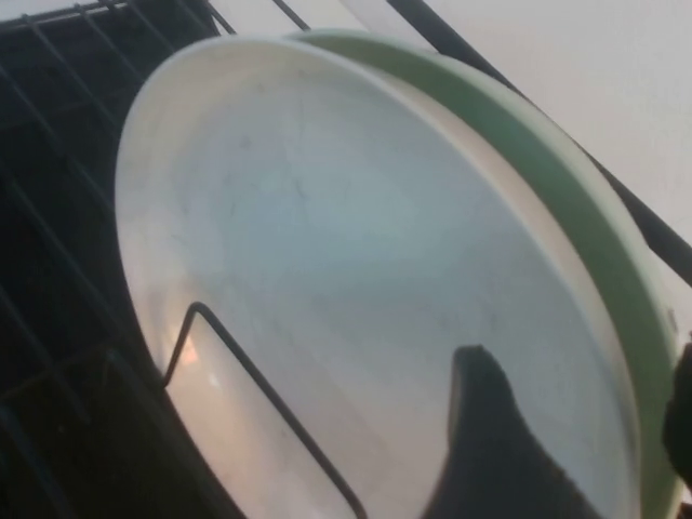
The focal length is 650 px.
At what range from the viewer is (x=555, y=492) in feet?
0.230

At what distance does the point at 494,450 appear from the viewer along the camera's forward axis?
0.079 m

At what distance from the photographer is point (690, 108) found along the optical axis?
0.271 meters

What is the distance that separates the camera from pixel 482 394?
94 mm

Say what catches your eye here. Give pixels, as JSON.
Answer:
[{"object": "white plate", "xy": [323, 238]}]

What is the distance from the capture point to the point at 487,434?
8.3 cm

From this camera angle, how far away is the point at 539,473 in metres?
0.074

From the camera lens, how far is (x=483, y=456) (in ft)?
0.255
